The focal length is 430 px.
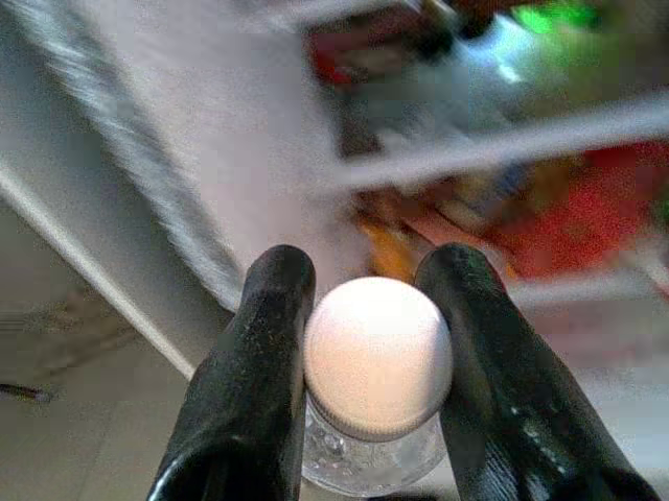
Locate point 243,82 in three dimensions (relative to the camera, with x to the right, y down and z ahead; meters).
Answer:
(-0.069, -0.121, 0.309)

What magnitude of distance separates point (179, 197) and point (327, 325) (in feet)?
0.70

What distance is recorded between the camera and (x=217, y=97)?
0.28 meters

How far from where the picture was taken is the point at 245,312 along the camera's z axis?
73 millimetres

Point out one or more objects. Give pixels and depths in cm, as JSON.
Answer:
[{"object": "white cap", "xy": [377, 354], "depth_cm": 7.4}]

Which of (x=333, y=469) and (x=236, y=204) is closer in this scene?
(x=333, y=469)

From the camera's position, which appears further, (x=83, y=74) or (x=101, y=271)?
(x=101, y=271)

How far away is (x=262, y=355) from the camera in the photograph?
63 mm

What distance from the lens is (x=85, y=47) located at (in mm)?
202

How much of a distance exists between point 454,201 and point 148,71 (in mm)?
377

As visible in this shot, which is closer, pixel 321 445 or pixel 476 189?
pixel 321 445

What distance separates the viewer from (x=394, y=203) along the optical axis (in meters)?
0.51

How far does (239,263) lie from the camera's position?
0.31 metres

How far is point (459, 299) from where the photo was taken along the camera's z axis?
7.7cm

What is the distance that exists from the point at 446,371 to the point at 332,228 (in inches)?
15.78

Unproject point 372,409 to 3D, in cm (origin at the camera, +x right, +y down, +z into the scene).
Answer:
(0.6, 2.7, 7.0)

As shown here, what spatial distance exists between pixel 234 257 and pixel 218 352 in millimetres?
242

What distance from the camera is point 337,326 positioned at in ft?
0.25
